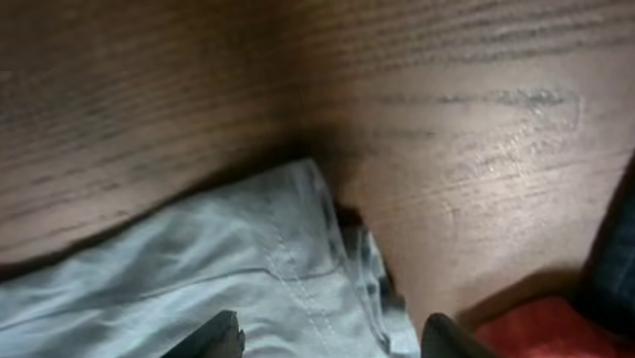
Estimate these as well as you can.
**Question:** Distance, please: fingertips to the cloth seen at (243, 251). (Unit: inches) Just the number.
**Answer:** 1.6

